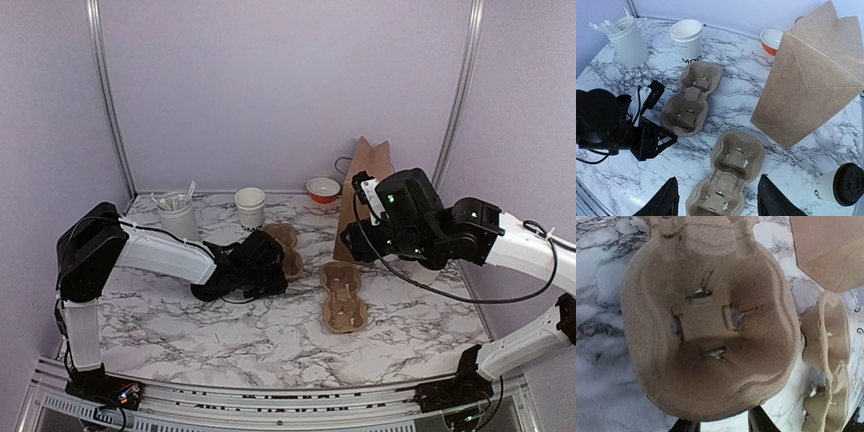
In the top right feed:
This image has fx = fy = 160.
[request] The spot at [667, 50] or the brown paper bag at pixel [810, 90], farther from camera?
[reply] It would be the spot at [667, 50].
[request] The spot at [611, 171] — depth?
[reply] About 12.5in.
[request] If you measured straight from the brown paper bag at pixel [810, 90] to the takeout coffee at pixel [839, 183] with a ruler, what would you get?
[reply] That's roughly 7.5in.
